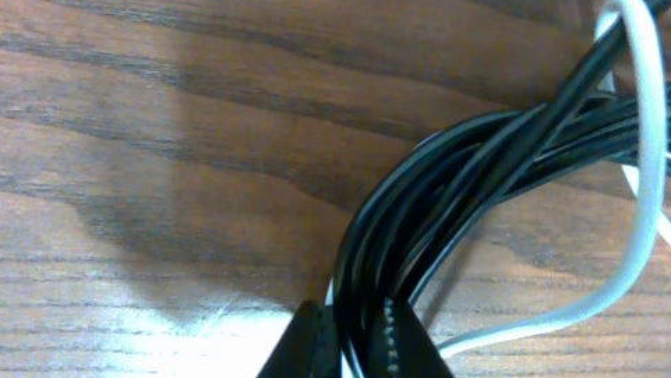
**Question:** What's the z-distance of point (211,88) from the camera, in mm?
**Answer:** 87mm

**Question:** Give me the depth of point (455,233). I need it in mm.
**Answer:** 89mm

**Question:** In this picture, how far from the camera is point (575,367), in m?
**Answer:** 0.113m

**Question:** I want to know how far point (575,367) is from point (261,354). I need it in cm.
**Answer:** 7.8cm

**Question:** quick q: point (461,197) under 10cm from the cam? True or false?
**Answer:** true

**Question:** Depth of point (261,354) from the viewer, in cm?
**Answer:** 10.4cm

